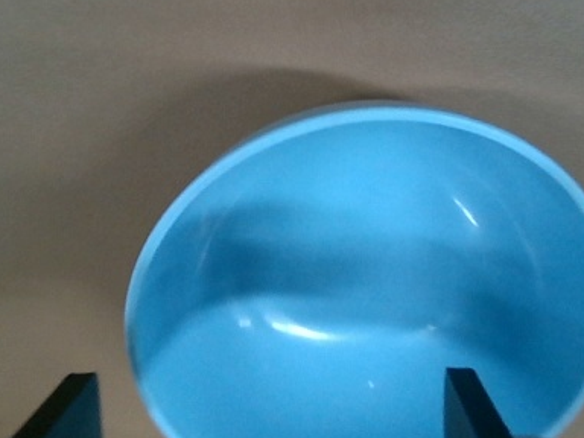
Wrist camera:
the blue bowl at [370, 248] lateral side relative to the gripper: right
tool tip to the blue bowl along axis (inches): 1.6
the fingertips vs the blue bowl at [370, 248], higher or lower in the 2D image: lower
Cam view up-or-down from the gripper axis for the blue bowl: up
